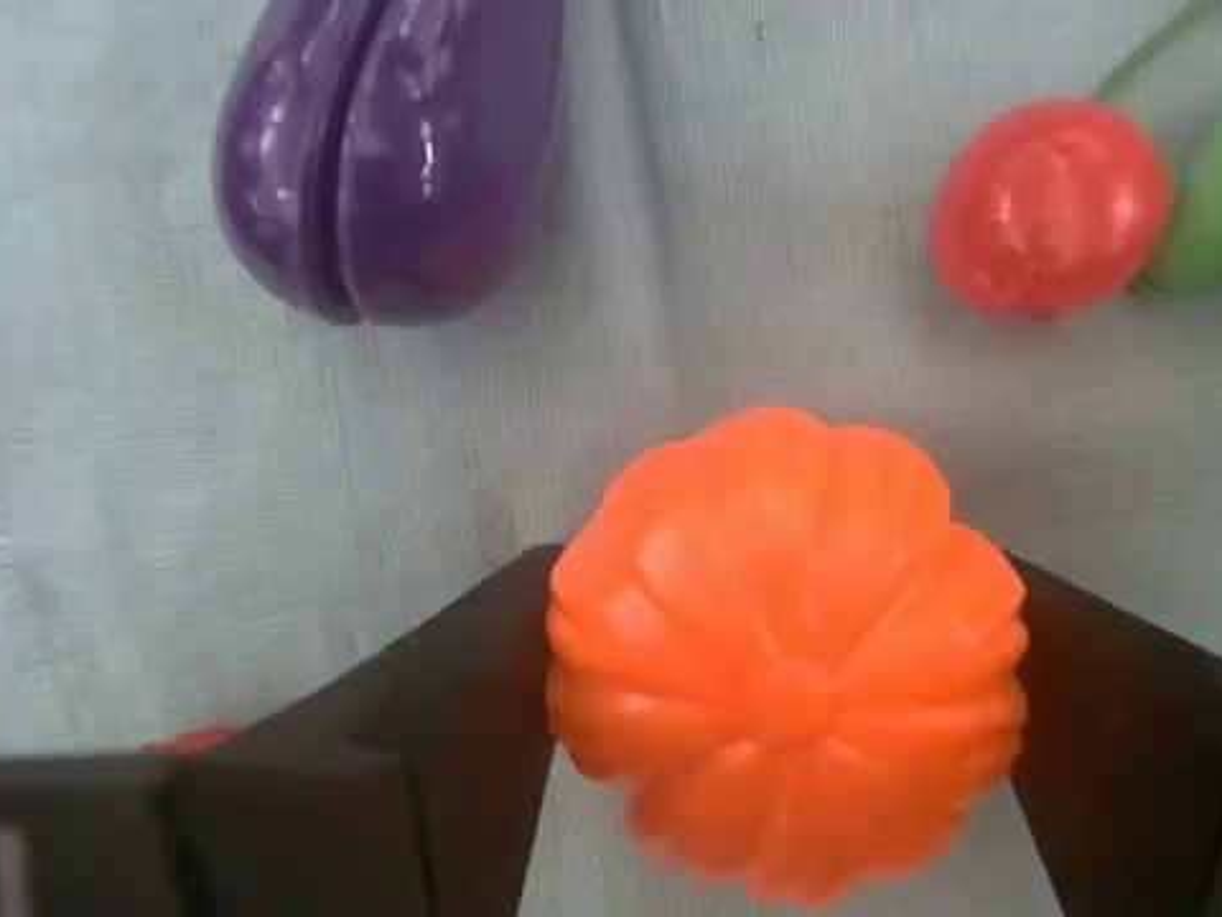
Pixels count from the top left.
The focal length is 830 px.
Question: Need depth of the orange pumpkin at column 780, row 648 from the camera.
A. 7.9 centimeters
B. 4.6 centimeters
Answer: A

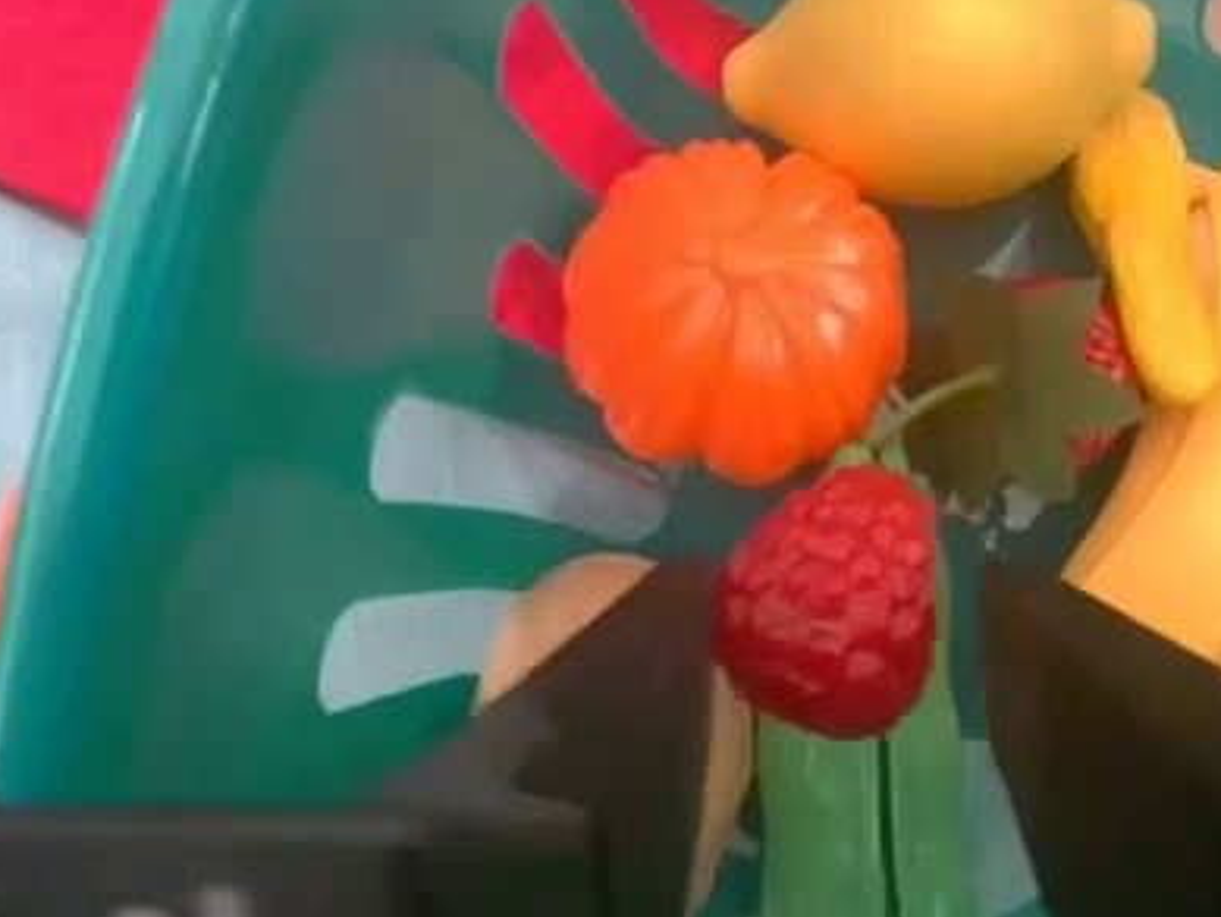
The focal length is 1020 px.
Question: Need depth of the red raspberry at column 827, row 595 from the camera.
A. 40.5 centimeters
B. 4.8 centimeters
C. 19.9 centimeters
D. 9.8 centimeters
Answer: D

